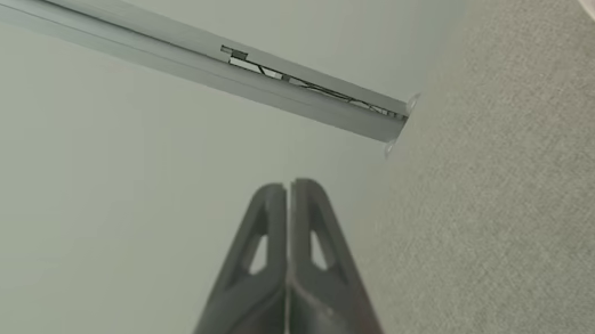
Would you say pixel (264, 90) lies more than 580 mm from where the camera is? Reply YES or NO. YES.
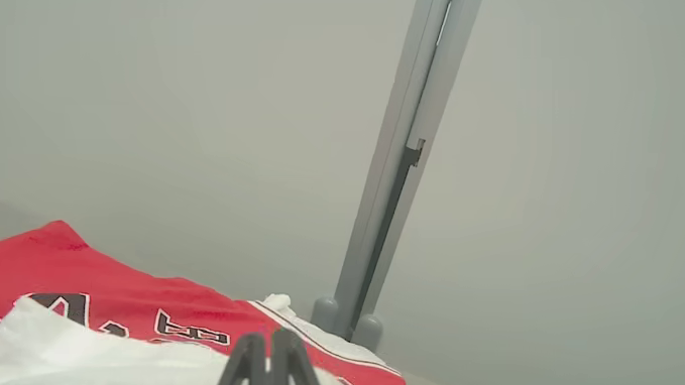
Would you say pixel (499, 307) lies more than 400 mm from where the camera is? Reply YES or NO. YES.
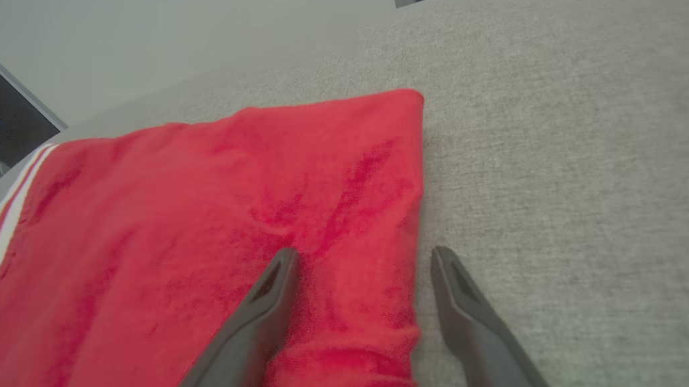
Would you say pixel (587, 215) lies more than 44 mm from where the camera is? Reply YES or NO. YES.
